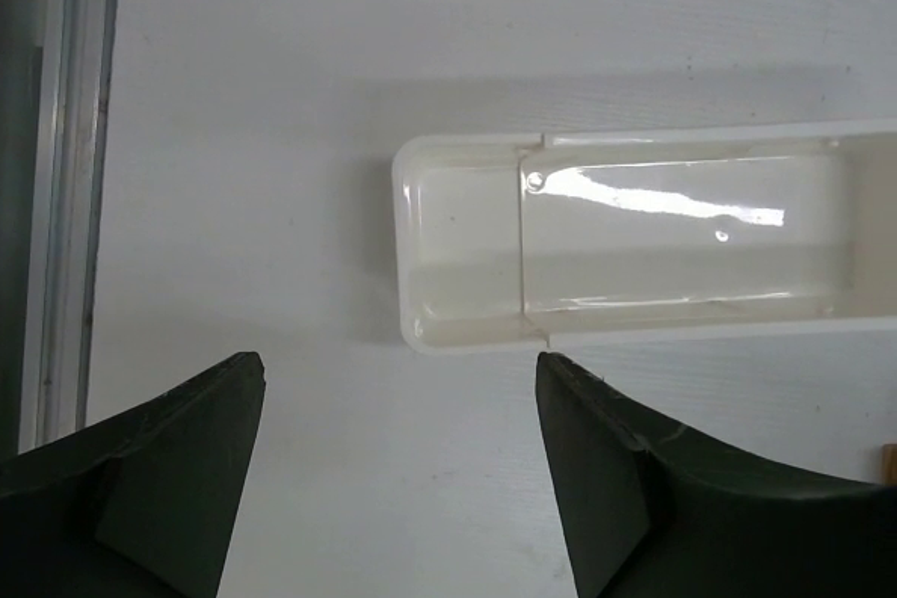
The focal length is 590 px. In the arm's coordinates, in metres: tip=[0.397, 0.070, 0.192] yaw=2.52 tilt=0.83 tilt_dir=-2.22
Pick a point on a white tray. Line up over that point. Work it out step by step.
White tray: pixel (539, 240)
Spot straight below the gripper: (398, 310)
Gap right in the image ≈ 0.079 m
Gap up in the image ≈ 0.038 m
Image right, in the arm's axes = (cos(yaw), sin(yaw)) = (cos(2.52), sin(2.52)) = (-0.813, 0.582)
Image up, in the arm's axes = (-sin(yaw), cos(yaw)) = (-0.582, -0.813)
Move = gap right * image right + gap up * image up = 0.079 * (-0.813, 0.582) + 0.038 * (-0.582, -0.813) = (-0.086, 0.015) m
Target = tip + move = (0.397, 0.070) + (-0.086, 0.015) = (0.311, 0.085) m
Length of the move = sqrt((-0.086)^2 + 0.015^2) = 0.087 m
Already lined up (within 0.02 m)? 0.087 >= 0.02, so no
